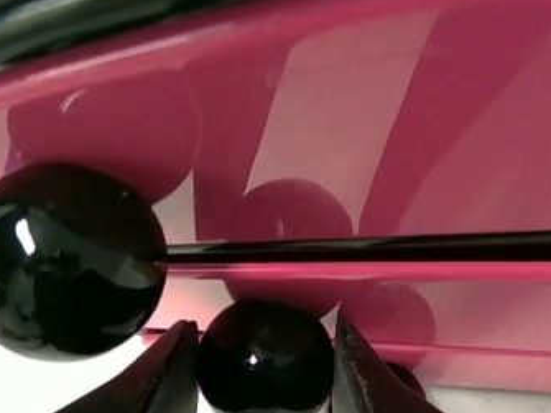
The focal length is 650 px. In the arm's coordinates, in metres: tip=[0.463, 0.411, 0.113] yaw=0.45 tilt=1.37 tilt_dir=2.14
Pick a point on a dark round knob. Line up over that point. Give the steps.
Dark round knob: pixel (265, 366)
Where the gripper would land: (267, 339)
Offset right in the picture ≈ 0.007 m
Offset up in the picture ≈ -0.010 m
Picture right, in the arm's axes = (cos(yaw), sin(yaw)) = (cos(0.45), sin(0.45)) = (0.900, 0.435)
Picture up, in the arm's axes = (-sin(yaw), cos(yaw)) = (-0.435, 0.900)
Move = offset right × picture right + offset up × picture up = 0.007 × (0.900, 0.435) + (-0.010) × (-0.435, 0.900) = (0.011, -0.006) m
Target = tip + move = (0.463, 0.411) + (0.011, -0.006) = (0.474, 0.405) m
Length of the move = √(0.011² + (-0.006)²) = 0.013 m
Lined up before the move (within 0.02 m)? 0.013 < 0.02, so yes
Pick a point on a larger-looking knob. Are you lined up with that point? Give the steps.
Larger-looking knob: pixel (61, 260)
Where the gripper would land: (267, 339)
Offset right in the picture ≈ 0.007 m, after correcting for the viewing angle (in raw pixels, the point is left of the landing spot)
Offset up in the picture ≈ -0.010 m, after correcting for the viewing angle (in raw pixels, the point is above the landing spot)
Picture right, in the arm's axes = (cos(yaw), sin(yaw)) = (cos(0.45), sin(0.45)) = (0.900, 0.435)
Picture up, in the arm's axes = (-sin(yaw), cos(yaw)) = (-0.435, 0.900)
Move = offset right × picture right + offset up × picture up = 0.007 × (0.900, 0.435) + (-0.010) × (-0.435, 0.900) = (0.011, -0.006) m
Target = tip + move = (0.463, 0.411) + (0.011, -0.006) = (0.474, 0.405) m
Length of the move = √(0.011² + (-0.006)²) = 0.013 m
Lined up (within 0.02 m)? 0.013 < 0.02, so yes
